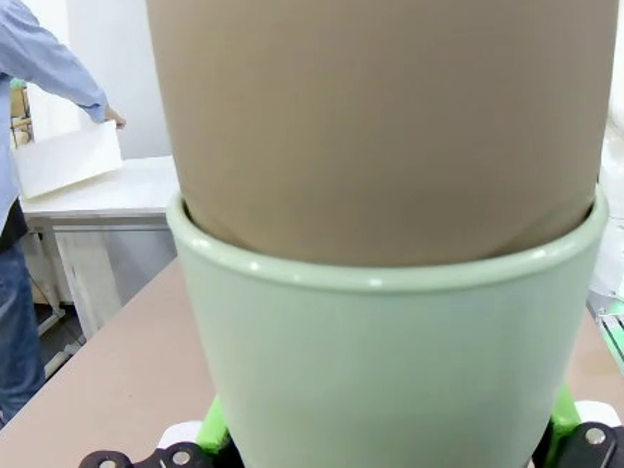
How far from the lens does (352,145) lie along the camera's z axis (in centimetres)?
5.8

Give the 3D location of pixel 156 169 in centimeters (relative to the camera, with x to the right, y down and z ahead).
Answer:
(-51.1, -20.8, 163.0)

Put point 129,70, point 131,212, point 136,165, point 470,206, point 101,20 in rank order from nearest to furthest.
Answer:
point 470,206, point 131,212, point 136,165, point 101,20, point 129,70

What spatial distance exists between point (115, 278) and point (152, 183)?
2.602ft

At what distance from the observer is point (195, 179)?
7.2 centimetres

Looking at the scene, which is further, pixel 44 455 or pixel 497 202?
pixel 44 455

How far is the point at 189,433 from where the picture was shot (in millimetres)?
111

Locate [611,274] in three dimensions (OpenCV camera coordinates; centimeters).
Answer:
(52.8, 7.6, 80.2)

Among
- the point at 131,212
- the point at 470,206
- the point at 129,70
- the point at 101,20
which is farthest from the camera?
the point at 129,70

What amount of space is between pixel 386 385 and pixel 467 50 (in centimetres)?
4.6

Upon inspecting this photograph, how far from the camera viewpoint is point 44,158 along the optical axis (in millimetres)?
1348

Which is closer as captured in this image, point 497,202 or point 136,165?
point 497,202

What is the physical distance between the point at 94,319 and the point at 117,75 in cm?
109.1

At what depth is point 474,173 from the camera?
59mm

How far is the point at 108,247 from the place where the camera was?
6.727ft

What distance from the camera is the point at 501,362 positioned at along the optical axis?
0.070 metres

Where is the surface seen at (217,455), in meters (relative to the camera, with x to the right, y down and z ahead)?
(-0.020, 0.047, 0.102)

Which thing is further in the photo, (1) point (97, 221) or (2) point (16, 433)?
(1) point (97, 221)

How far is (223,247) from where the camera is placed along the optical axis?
0.231 feet

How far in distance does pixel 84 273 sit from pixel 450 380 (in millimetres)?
2251

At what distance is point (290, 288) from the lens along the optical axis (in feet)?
0.215

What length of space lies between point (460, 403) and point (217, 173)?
0.049 meters

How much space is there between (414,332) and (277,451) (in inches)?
1.50
